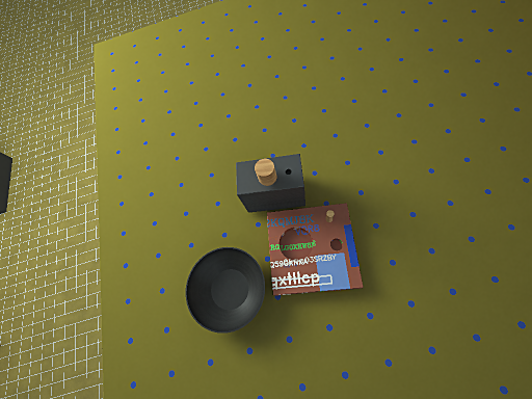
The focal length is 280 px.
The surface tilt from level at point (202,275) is 42 degrees.
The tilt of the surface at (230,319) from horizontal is 40 degrees.
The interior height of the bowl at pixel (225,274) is 0.024 metres.
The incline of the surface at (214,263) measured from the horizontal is 41 degrees.
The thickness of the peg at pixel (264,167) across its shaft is 0.023 metres.
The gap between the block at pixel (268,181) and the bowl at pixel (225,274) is 0.057 metres.
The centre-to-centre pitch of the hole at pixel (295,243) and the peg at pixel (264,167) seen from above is 0.078 metres.
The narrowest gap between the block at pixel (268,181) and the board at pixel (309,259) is 0.008 metres.
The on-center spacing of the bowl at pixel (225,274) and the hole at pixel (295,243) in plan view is 0.105 metres.
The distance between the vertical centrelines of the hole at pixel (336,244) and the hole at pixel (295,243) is 0.052 metres.
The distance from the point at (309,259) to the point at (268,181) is 0.113 metres.
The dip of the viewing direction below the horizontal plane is 67 degrees.
